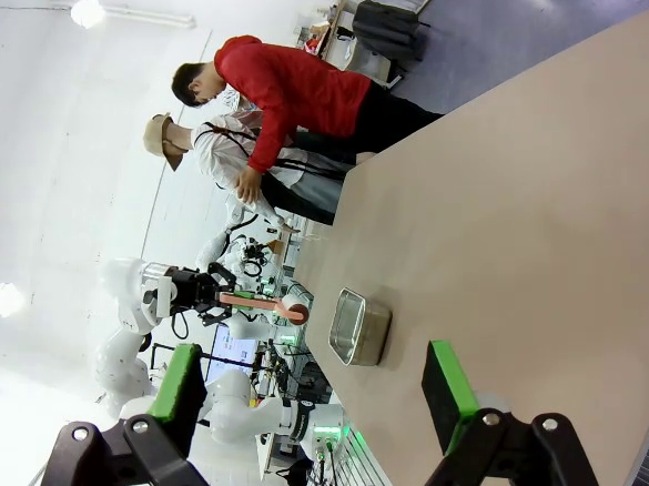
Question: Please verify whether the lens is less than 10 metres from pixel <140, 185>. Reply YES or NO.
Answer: YES

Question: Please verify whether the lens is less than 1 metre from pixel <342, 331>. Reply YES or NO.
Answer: YES

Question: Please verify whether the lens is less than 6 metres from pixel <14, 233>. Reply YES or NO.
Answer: YES

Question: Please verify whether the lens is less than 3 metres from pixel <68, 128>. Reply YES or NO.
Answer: NO

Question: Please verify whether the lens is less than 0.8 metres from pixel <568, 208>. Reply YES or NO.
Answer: YES

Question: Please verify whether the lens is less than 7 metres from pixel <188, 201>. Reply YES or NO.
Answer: YES

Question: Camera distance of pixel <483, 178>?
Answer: 0.52 metres

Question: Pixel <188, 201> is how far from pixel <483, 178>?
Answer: 4.29 metres

